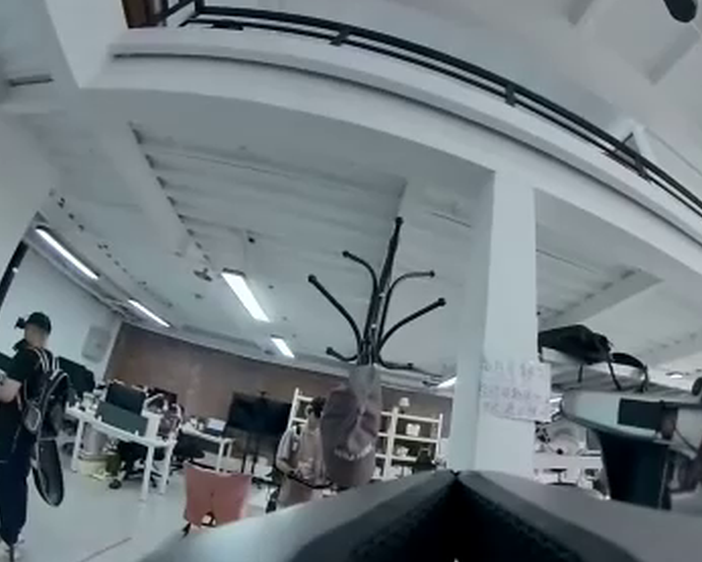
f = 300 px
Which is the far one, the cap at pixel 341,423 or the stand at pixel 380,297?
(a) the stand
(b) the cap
(a)
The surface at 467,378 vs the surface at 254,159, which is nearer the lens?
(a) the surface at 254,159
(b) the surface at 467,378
(b)
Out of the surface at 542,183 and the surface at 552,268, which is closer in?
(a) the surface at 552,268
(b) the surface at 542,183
(b)
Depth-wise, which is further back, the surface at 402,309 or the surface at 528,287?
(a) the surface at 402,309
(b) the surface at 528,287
(a)
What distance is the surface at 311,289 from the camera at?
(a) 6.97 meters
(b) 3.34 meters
(b)
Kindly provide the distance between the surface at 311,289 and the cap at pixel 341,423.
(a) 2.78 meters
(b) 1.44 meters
(a)
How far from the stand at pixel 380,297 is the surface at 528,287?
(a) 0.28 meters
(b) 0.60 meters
(b)
